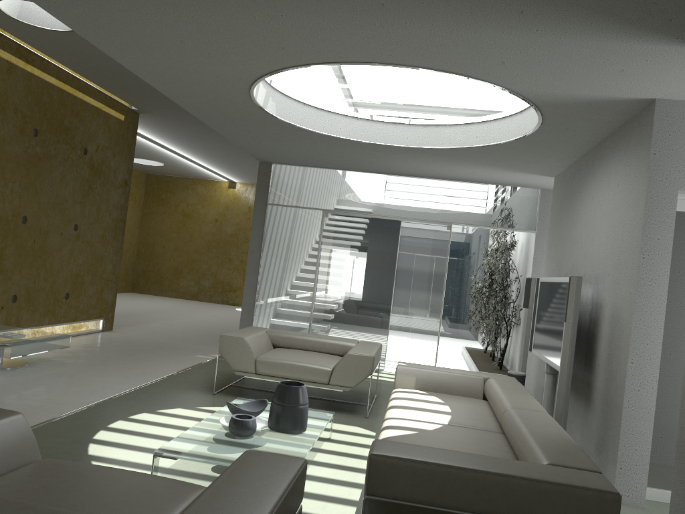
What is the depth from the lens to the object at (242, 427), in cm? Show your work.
Opposite edges: (228, 425), (256, 425)
True size across the line of sight ~ 17.8 cm
Size in the image = 256 - 228 = 28 px
Focal length ~ 590 px
Depth = focal length * true size / size in the image = 590 * 17.8 / 28 = 375.1 cm
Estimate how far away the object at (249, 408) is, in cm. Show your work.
Opposite edges: (228, 408), (267, 404)
True size across the line of sight ~ 27.9 cm
Size in the image = sqrt((267 - 228)**2 + (408 - 404)**2) = 39 px
Depth = focal length * true size / size in the image = 590 * 27.9 / 39 = 422.1 cm
